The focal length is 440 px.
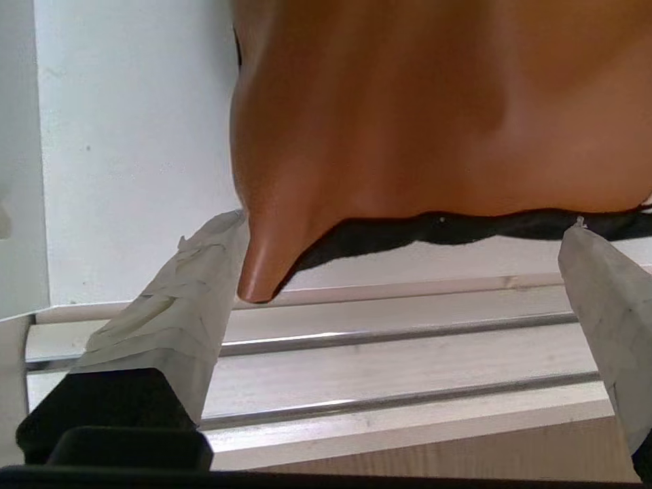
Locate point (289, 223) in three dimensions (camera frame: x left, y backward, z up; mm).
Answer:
(14, -175, 8)

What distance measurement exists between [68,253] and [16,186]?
0.053 meters

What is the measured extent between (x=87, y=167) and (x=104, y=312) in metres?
0.079

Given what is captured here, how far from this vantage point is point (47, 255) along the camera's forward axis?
0.222 metres

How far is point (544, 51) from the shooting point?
16.1 cm

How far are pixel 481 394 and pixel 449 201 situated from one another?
163mm

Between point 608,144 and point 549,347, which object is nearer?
point 608,144

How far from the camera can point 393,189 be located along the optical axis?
18.6 cm

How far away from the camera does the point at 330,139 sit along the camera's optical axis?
168mm

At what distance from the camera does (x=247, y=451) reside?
0.268 m

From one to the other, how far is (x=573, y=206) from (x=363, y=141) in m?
0.106

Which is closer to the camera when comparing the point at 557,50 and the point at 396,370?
the point at 557,50

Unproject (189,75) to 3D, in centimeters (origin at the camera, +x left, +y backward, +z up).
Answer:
(7.3, -24.6, 9.1)

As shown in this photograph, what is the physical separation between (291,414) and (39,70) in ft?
0.728

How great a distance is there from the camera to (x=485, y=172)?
0.609 feet

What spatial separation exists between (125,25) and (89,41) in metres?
0.019

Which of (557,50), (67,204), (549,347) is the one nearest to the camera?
(557,50)

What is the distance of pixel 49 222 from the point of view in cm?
22.8

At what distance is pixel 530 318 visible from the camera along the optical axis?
29.3cm

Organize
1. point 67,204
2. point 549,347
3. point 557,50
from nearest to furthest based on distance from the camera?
1. point 557,50
2. point 67,204
3. point 549,347

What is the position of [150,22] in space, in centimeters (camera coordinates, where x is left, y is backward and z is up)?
(8.8, -23.3, 11.2)

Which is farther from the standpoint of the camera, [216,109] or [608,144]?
[216,109]

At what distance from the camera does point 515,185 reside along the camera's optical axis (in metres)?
0.189
